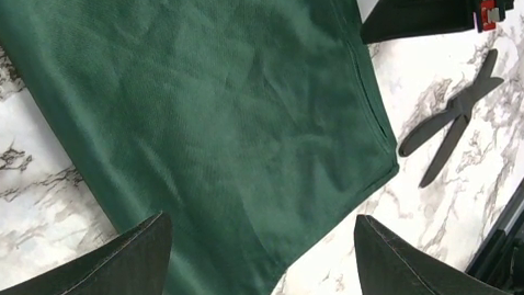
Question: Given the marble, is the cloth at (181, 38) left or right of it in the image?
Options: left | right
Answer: right

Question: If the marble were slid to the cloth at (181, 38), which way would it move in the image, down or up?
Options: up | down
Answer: up

